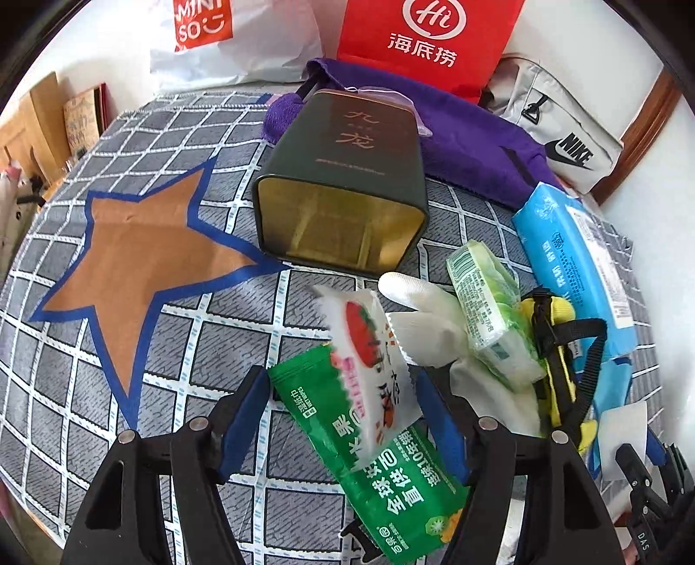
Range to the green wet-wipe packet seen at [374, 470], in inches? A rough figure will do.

4 inches

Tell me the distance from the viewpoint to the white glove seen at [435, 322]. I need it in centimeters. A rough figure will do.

11 centimeters

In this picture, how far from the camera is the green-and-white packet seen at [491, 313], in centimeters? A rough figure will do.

10 centimeters

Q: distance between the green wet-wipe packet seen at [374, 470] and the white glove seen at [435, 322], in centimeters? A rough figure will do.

7 centimeters

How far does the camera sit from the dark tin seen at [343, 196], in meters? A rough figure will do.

0.10 meters

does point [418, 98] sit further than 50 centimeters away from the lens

no

